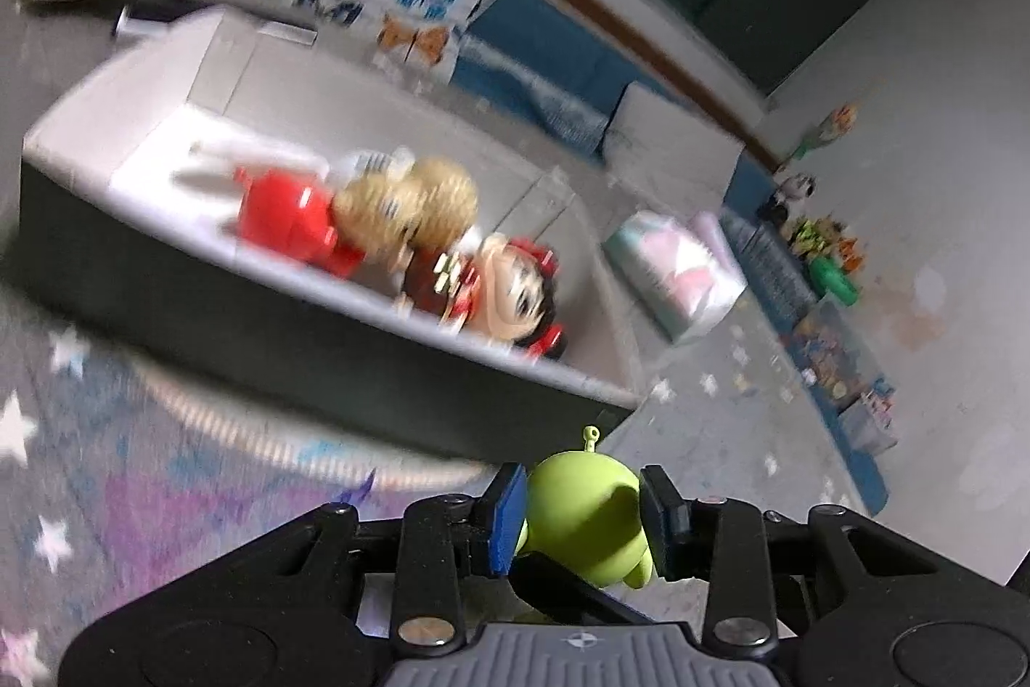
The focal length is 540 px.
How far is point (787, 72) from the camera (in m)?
2.79
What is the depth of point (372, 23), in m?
1.21
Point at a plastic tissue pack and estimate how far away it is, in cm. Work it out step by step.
Position in the image: (687, 290)
Endpoints: (643, 300), (702, 241)
Size in pixels = sqrt((702 - 643)^2 + (300 - 241)^2) = 83 px
Physical size: about 8.0 cm
Distance from the camera = focal length * physical size / size in pixels = 540 * 8.0 / 83 = 52.0 cm
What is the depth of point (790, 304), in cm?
216.7
